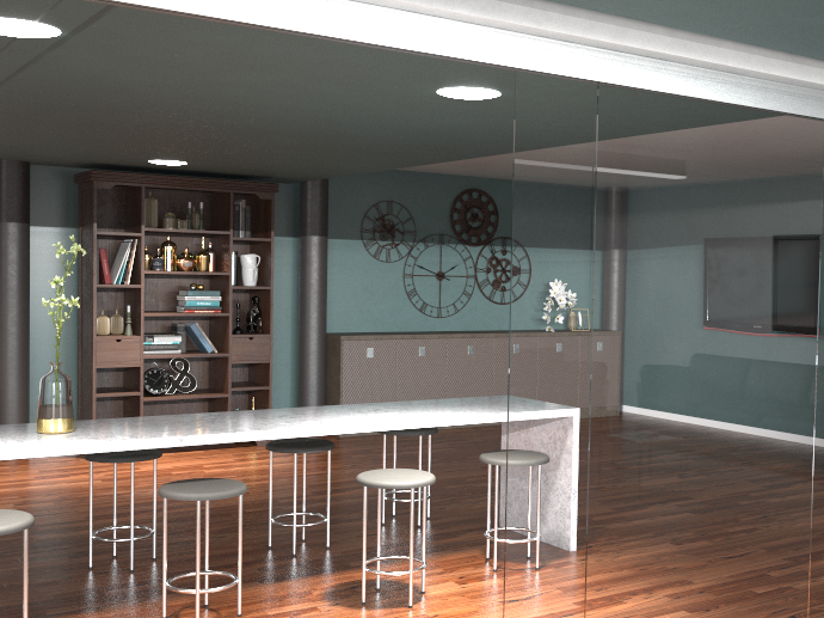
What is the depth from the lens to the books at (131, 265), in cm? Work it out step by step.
Opposite edges: (135, 239), (128, 284)
Physical span across the view ≈ 33.0 cm
Apparent span = √((135 - 128)² + (284 - 239)²) = 46 px
Focal length ≈ 1060 px
Distance from the camera = focal length × physical span / apparent span = 1060 × 33.0 / 46 = 760.4 cm
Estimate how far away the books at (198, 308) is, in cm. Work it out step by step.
Opposite edges: (176, 309), (220, 308)
Physical span across the view ≈ 33.2 cm
Apparent span = √((220 - 176)² + (309 - 308)²) = 44 px
Distance from the camera = focal length × physical span / apparent span = 1060 × 33.2 / 44 = 799.8 cm
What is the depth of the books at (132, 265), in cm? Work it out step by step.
Opposite edges: (135, 239), (128, 285)
Physical span across the view ≈ 33.2 cm
Apparent span = √((135 - 128)² + (285 - 239)²) = 47 px
Distance from the camera = focal length × physical span / apparent span = 1060 × 33.2 / 47 = 748.8 cm
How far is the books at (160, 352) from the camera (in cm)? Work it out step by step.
Opposite edges: (143, 352), (181, 349)
Physical span across the view ≈ 27.8 cm
Apparent span = √((181 - 143)² + (352 - 349)²) = 38 px
Distance from the camera = focal length × physical span / apparent span = 1060 × 27.8 / 38 = 775.5 cm
